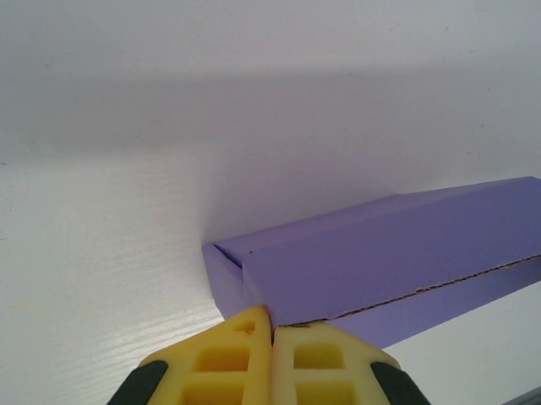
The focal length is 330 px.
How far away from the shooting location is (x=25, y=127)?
172mm

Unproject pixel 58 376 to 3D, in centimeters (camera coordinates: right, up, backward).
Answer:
(-11.9, -9.9, -18.7)

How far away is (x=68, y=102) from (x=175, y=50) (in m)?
0.07

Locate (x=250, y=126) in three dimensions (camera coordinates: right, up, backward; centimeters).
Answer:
(-1.1, 4.9, -21.1)

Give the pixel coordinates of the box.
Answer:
[381, 261]

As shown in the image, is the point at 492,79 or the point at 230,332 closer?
the point at 230,332

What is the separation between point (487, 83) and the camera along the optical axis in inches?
10.76

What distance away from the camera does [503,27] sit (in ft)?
0.90

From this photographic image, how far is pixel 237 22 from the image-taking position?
0.666ft

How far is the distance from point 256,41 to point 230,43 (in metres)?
0.02

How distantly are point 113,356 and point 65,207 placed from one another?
0.303 ft

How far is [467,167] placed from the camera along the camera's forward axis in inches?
10.76

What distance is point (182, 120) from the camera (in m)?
0.20

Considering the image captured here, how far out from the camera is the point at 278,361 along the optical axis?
6.4 centimetres

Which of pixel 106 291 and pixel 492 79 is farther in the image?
pixel 492 79

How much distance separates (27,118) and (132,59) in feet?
0.21

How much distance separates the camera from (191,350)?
0.07 metres

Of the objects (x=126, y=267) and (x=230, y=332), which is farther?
(x=126, y=267)
